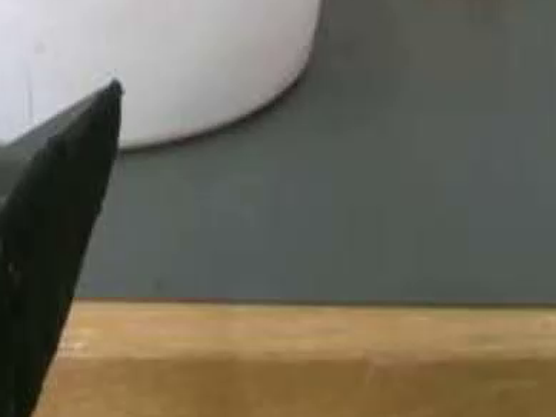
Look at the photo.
> What's the z-distance of the spot at column 269, row 342 from the camera?
Around 180 mm
> Distance from camera to the spot at column 526, row 319 minus distance to the spot at column 37, row 263: what is it?
Around 88 mm
> What's the depth to the spot at column 13, row 313?
Around 96 mm
> Is it the case that the spot at column 37, row 307 lies farther from the camera than the spot at column 533, row 72?
No
> Next, the distance between the spot at column 13, row 313 and the spot at column 37, row 307.
Around 7 mm
> camera to the spot at column 272, row 87 distance pls
Around 270 mm
> Give me the direct distance from the spot at column 272, row 87 to the spot at column 37, row 263.
Around 175 mm
